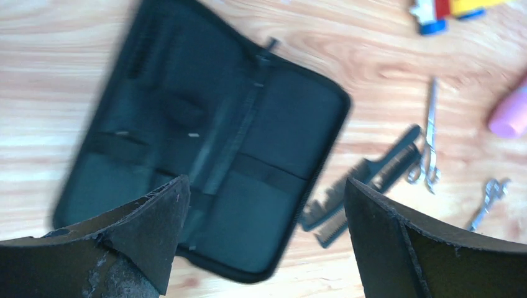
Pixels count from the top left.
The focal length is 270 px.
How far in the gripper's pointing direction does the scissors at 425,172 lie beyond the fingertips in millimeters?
136 mm

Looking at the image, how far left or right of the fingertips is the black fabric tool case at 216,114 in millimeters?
46 mm to the left

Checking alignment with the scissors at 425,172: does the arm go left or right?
Right

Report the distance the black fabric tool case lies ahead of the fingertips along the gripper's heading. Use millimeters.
99 mm

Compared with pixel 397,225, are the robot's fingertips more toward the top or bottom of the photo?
Top

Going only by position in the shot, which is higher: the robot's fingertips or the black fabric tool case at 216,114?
The black fabric tool case at 216,114

